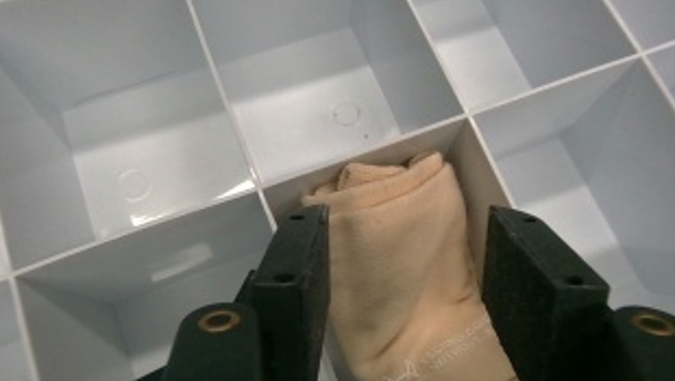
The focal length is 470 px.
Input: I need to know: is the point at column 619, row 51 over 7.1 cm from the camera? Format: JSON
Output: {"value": true}
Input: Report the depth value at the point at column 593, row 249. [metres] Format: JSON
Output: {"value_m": 0.175}
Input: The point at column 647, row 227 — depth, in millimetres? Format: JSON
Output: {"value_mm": 160}
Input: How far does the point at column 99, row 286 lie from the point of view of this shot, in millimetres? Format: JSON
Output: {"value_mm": 142}
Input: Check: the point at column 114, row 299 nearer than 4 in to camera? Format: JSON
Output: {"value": false}
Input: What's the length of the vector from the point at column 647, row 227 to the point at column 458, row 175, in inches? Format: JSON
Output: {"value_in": 2.9}
